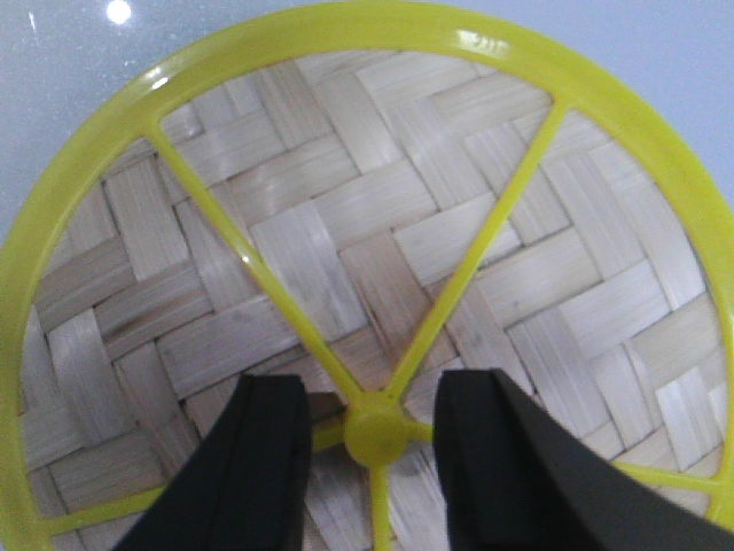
the spot at (26, 414) camera range:
15.4 centimeters
the woven bamboo lid at (344, 264) camera range:
14.2 centimeters
the spot at (125, 509) camera range:
14.7 centimeters
the spot at (492, 352) camera range:
14.1 centimeters
